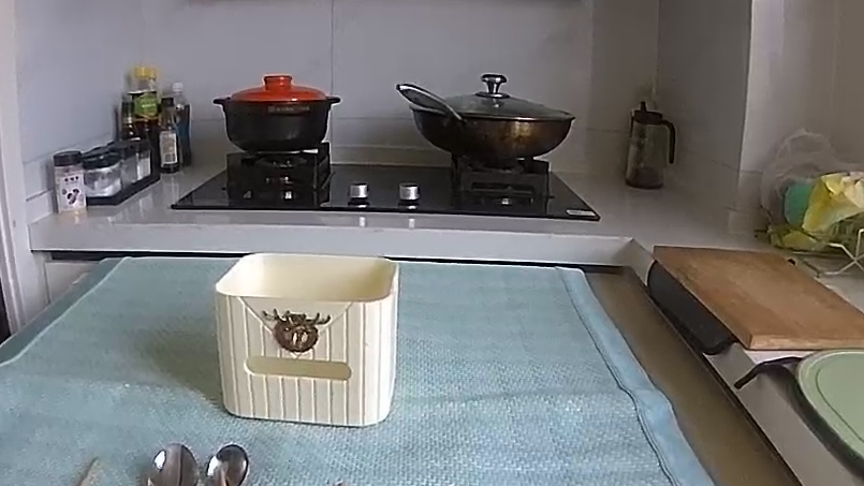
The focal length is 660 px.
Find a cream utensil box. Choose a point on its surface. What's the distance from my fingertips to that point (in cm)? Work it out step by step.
Where the fingertips would meet: pixel (377, 483), depth ≈ 12.9 cm
Cream utensil box: pixel (302, 326), depth ≈ 57.2 cm
Ahead = object depth − fingertip depth = 57.2 − 12.9 = 44.3 cm
Right of the fingertips ≈ -6.2 cm
Down from the fingertips ≈ -1.5 cm
Total distance = √(ahead² + right² + down²) = √(44.3² + (-6.2)² + (-1.5)²) = 44.8 cm
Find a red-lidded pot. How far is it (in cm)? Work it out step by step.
Position in the image: (272, 118)
Opposite edges: (225, 116), (329, 109)
Apparent size = √((329 − 225)² + (116 − 109)²) = 104 px
Real size ≈ 20.3 cm
Distance = focal length × real size / apparent size = 660 × 20.3 / 104 = 128.8 cm
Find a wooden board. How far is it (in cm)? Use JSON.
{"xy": [772, 307], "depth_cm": 66.8}
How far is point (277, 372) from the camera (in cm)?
59.4
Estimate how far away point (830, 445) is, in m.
0.433
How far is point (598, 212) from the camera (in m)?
1.151
